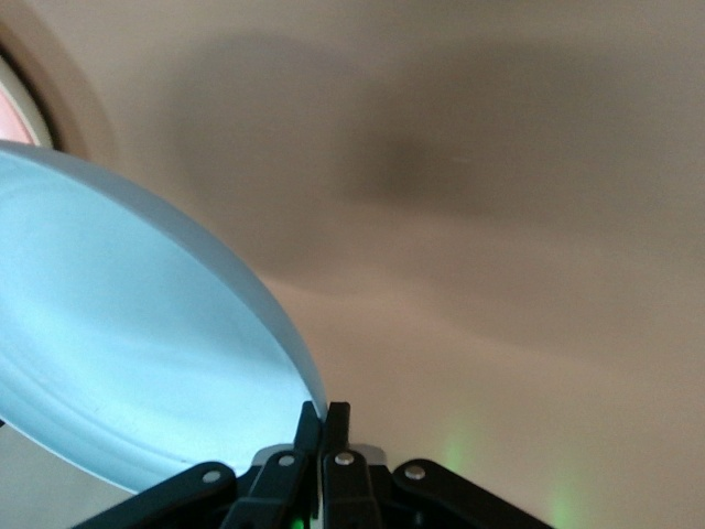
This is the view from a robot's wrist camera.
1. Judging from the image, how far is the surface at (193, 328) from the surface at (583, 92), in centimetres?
Approx. 20.0 cm
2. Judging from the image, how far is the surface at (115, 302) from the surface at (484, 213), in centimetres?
Approx. 20.0 cm
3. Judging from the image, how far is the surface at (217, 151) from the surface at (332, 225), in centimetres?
Approx. 10.3 cm
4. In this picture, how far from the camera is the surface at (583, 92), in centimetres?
Approx. 19.4 cm
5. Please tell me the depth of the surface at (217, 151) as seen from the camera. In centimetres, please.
Approx. 32.1 cm
